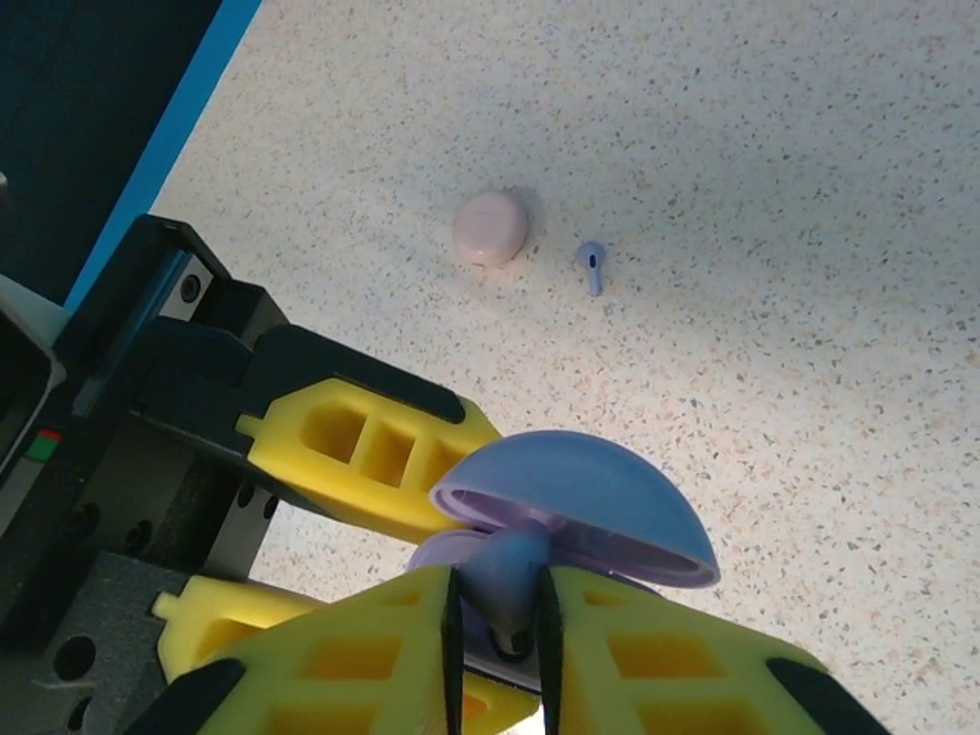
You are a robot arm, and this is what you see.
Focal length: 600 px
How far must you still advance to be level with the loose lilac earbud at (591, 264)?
Around 274 mm to go.

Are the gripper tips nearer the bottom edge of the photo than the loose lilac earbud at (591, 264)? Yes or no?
Yes.

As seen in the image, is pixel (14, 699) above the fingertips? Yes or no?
No.

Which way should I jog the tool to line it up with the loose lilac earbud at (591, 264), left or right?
Hmm, right.

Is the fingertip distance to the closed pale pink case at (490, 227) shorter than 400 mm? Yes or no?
yes

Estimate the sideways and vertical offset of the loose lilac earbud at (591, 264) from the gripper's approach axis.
It's 55 mm right and 25 mm down.

